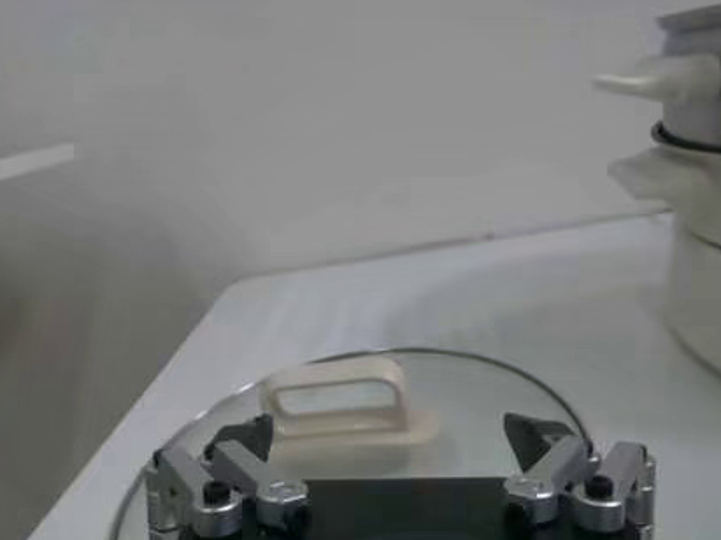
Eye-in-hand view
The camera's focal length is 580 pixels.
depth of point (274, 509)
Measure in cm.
The z-distance from the camera to point (274, 509) is 15.2 centimetres.

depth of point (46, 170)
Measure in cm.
The z-distance from the camera to point (46, 170) is 73.2 centimetres.

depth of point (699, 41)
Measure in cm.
The z-distance from the camera to point (699, 41) is 31.4 centimetres.

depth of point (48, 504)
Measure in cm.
The z-distance from the camera to point (48, 504) is 91.0 centimetres.

